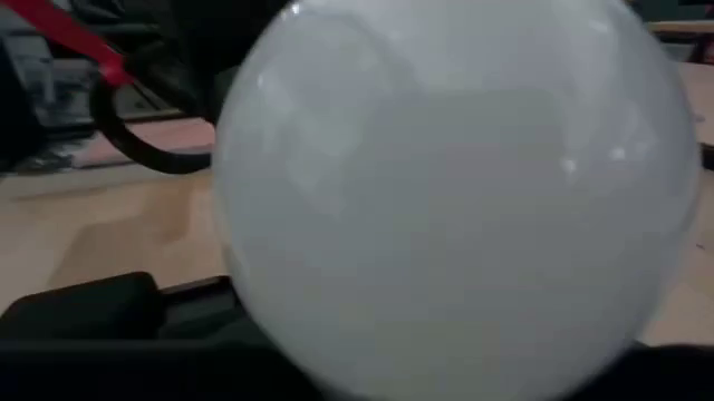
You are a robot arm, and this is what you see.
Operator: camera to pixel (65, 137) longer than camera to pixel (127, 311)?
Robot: Yes.
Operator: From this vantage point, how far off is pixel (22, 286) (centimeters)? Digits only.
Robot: 24.4
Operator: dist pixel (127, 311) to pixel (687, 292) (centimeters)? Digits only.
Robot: 30.6
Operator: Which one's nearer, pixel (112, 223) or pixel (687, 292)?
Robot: pixel (687, 292)
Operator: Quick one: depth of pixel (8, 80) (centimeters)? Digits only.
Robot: 43.2
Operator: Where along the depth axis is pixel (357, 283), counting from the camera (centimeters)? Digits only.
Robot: 5.0
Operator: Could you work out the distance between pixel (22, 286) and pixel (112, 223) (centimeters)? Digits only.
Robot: 8.3
